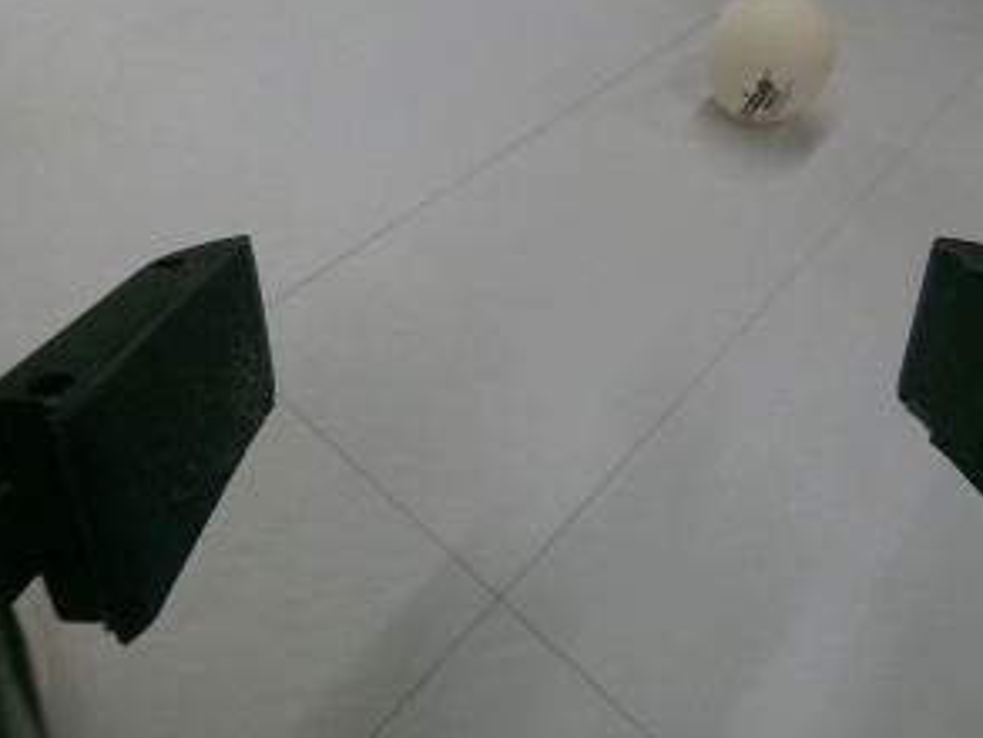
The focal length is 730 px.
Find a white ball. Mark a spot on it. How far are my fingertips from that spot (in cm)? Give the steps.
Where the fingertips would meet: at (571, 304), depth: about 10.8 cm
White ball: at (773, 38), depth: about 21.2 cm
Ahead = object depth - fingertip depth = 21.2 - 10.8 = 10.4 cm
Right of the fingertips: about 6.4 cm
Down from the fingertips: about -8.2 cm
Total distance = sqrt(ahead^2 + right^2 + down^2) = sqrt(10.4^2 + 6.4^2 + (-8.2)^2) = 14.7 cm
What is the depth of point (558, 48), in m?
0.26
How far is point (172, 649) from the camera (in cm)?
12.6
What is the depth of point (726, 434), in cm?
16.0
